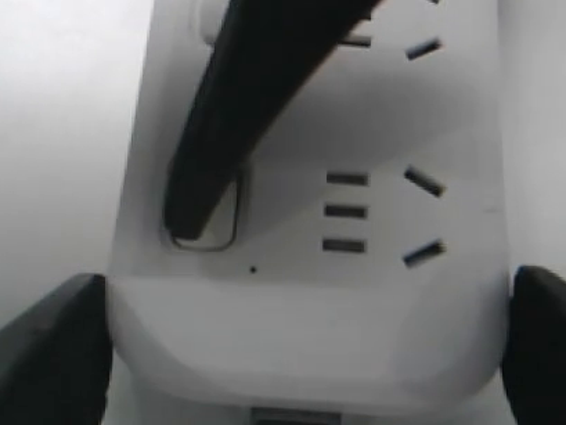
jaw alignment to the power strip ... 0 centimetres right, then 2 centimetres up
